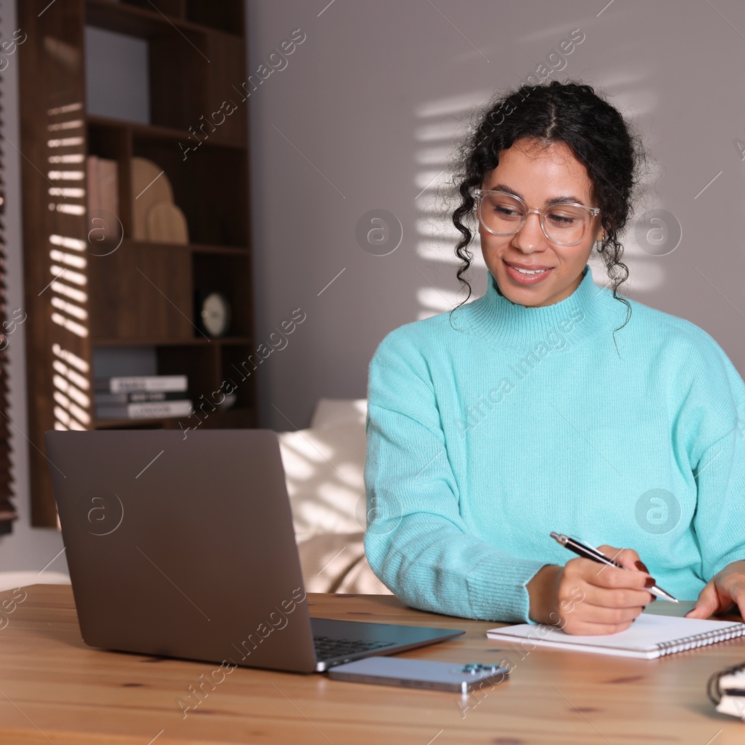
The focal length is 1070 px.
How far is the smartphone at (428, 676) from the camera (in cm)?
96.9
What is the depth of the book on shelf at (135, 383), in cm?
403.9
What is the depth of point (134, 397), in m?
3.982
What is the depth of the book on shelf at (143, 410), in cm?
405.9
